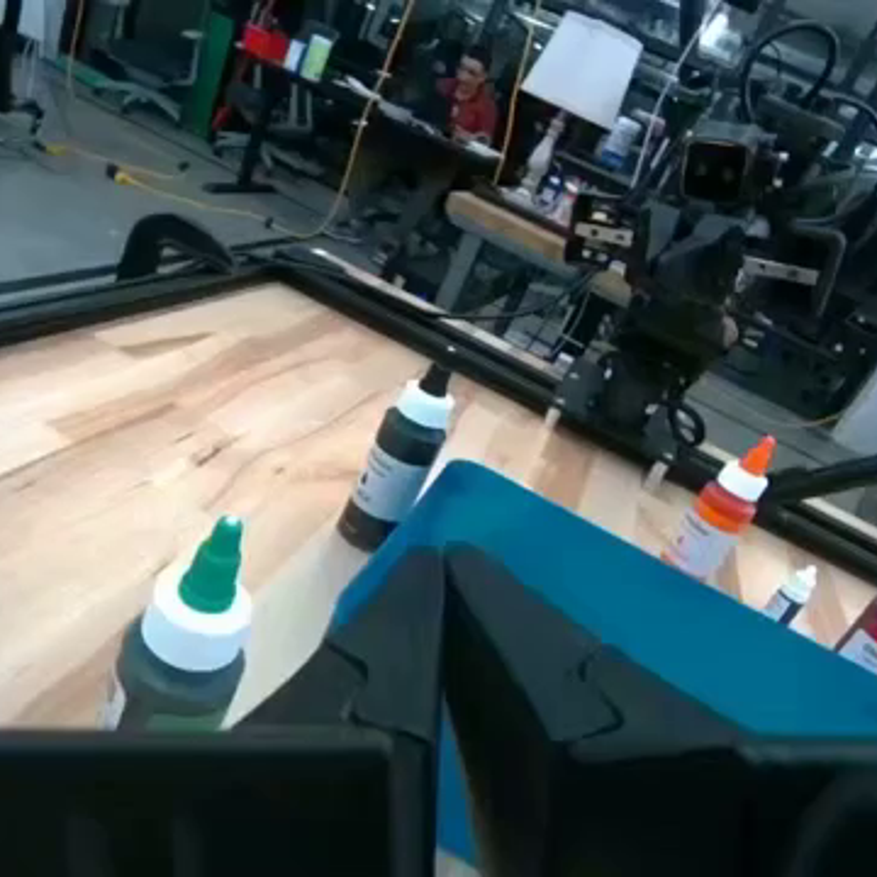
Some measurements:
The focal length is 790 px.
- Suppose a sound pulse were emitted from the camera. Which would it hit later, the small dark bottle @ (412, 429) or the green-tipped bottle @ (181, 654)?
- The small dark bottle
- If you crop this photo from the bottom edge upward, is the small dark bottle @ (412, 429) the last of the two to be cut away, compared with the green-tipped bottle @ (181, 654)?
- Yes
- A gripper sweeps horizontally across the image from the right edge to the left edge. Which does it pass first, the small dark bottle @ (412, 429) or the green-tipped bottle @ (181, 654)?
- The small dark bottle
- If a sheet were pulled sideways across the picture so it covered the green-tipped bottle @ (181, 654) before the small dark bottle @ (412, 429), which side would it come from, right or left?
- Left
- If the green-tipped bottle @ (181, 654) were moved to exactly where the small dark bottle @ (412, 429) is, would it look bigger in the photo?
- No
